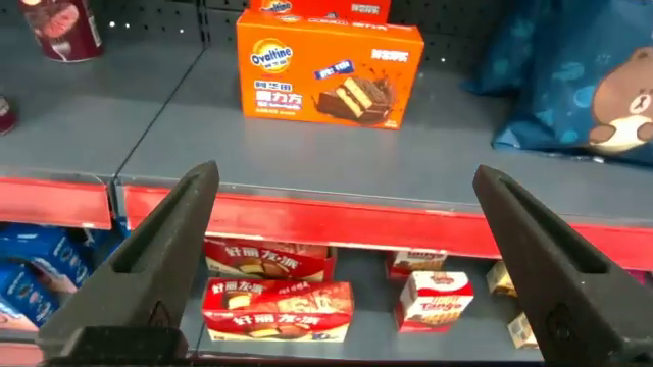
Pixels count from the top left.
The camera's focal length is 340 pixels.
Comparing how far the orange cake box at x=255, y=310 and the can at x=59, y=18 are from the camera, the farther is the orange cake box.
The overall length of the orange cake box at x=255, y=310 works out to 23.3 centimeters.
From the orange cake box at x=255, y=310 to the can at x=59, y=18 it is 45.7 centimeters.
